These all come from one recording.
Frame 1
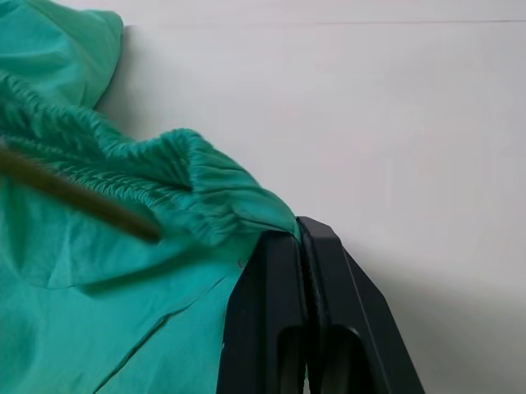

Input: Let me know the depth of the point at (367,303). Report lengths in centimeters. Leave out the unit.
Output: 6.3
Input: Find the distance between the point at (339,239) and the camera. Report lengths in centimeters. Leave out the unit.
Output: 7.5
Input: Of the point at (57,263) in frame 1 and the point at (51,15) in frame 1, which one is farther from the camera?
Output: point at (51,15) in frame 1
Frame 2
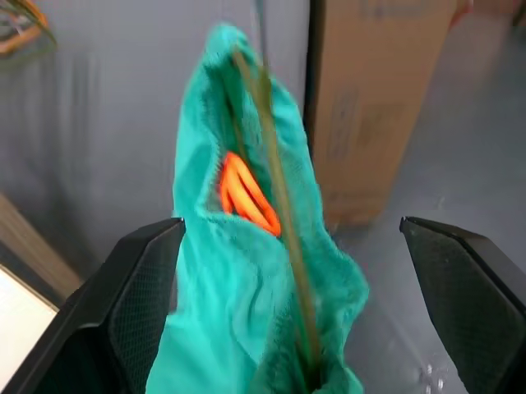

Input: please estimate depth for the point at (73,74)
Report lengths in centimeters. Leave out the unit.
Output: 52.2
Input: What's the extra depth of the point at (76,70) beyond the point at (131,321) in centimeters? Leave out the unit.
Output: 45.1
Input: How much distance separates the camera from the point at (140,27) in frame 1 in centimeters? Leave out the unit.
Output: 32.2
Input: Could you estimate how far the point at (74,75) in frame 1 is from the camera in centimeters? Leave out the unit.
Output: 20.3
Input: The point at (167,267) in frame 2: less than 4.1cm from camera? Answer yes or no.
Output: no
